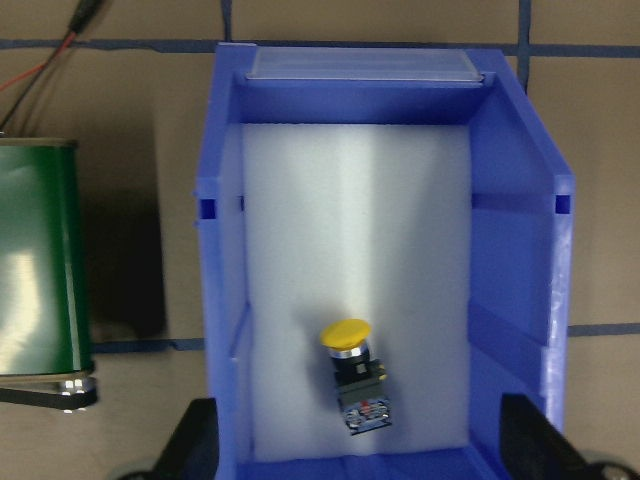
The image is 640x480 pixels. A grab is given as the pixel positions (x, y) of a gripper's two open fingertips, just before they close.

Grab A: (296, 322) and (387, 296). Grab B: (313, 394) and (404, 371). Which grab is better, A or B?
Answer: B

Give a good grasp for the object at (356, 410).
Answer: [[318, 381], [394, 360]]

